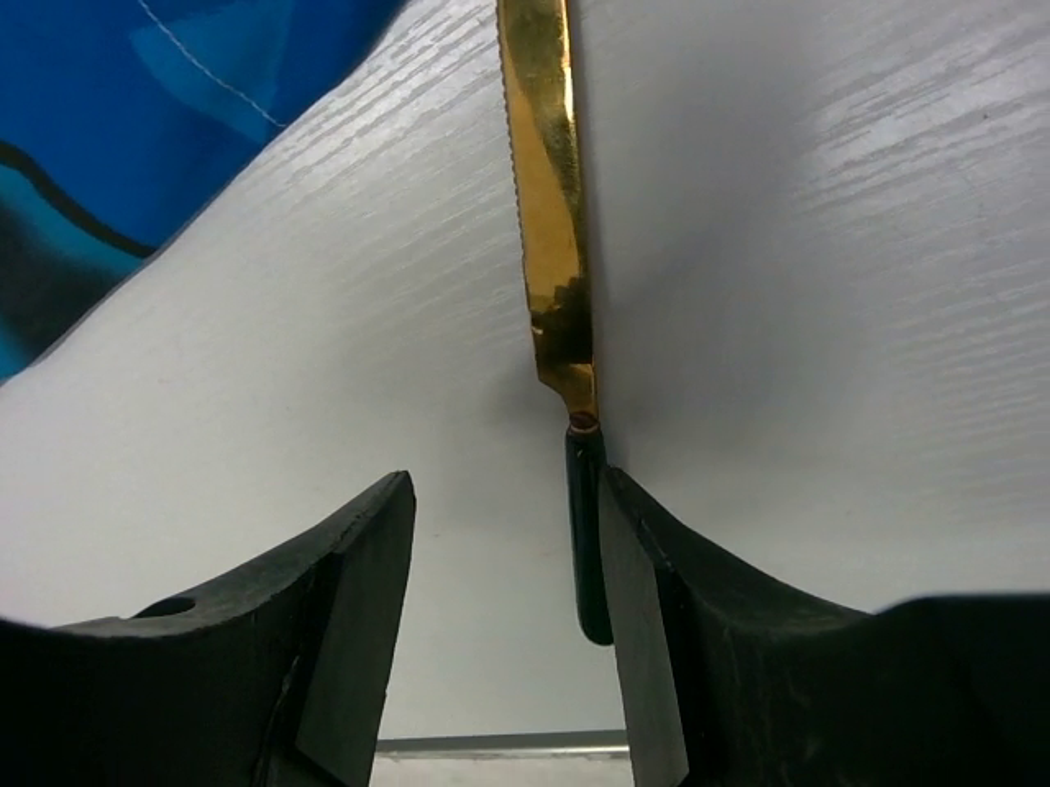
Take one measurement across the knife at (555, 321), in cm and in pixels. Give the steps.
True span: about 1.4 cm
Opposite edges: (531, 324), (592, 319)
Span in the image = sqrt((592 - 531)^2 + (324 - 319)^2) = 61 px
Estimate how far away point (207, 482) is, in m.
0.22
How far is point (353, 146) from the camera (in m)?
0.14
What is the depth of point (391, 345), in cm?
16.8
